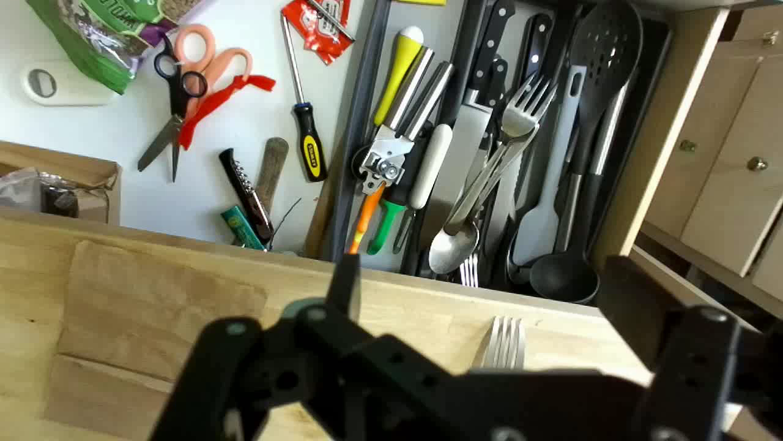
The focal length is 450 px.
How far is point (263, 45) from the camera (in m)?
0.52
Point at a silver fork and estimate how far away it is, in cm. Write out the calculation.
Location: (504, 356)
Endpoints: (489, 341), (525, 344)
Size in pixels = sqrt((525 - 489)^2 + (344 - 341)^2) = 36 px
True size ≈ 3.6 cm
Distance = focal length * true size / size in pixels = 450 * 3.6 / 36 = 45.0 cm
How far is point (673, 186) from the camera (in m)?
1.15
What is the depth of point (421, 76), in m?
0.52
